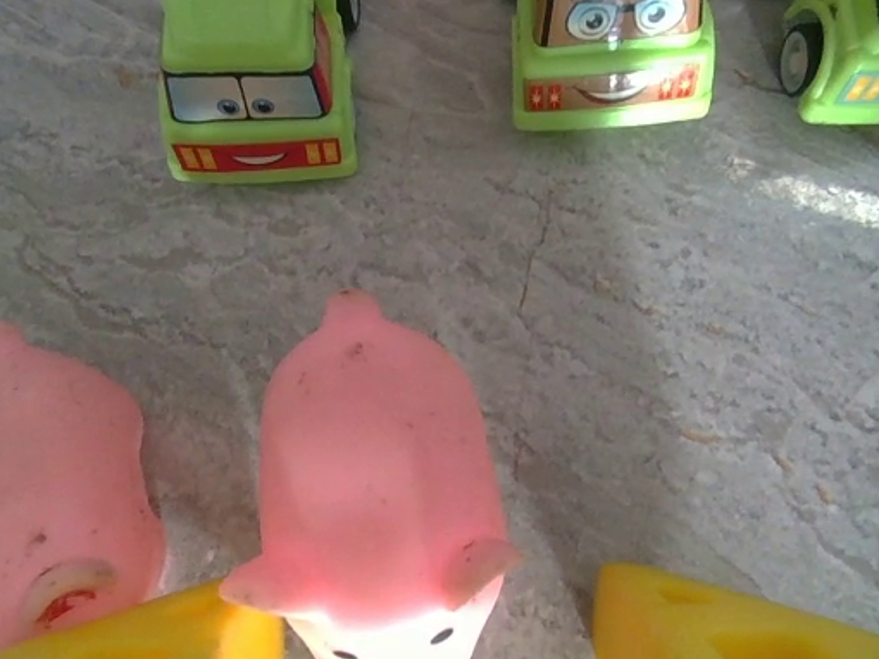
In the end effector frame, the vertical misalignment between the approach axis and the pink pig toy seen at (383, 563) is 0.019 m up.
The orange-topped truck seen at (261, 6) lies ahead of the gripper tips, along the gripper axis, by 0.028 m.
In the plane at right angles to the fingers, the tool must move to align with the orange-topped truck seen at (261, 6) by 0.023 m left and 0.075 m up.
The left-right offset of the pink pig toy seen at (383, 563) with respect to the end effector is 0.007 m left.
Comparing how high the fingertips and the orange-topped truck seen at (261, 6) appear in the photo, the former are lower.
